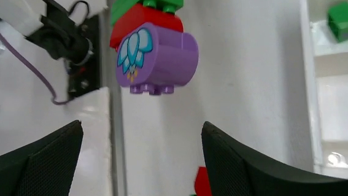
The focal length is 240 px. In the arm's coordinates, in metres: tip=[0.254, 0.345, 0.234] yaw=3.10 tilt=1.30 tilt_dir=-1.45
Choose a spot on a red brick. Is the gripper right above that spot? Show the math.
Red brick: pixel (142, 22)
Where the gripper would land: (231, 162)
Error right in the image ≈ 0.009 m, ignoring height (the point only appears left of the landing spot because of the viewpoint)
Error up in the image ≈ 0.066 m
Image right, in the arm's axes = (cos(yaw), sin(yaw)) = (cos(3.10), sin(3.10)) = (-0.999, 0.042)
Image up, in the arm's axes = (-sin(yaw), cos(yaw)) = (-0.042, -0.999)
Move = error right × image right + error up × image up = 0.009 × (-0.999, 0.042) + 0.066 × (-0.042, -0.999) = (-0.012, -0.066) m
Target = tip + move = (0.254, 0.345) + (-0.012, -0.066) = (0.242, 0.279) m
Length of the move = √((-0.012)² + (-0.066)²) = 0.067 m
Lined up (within 0.02 m)? 0.067 ≥ 0.02, so no
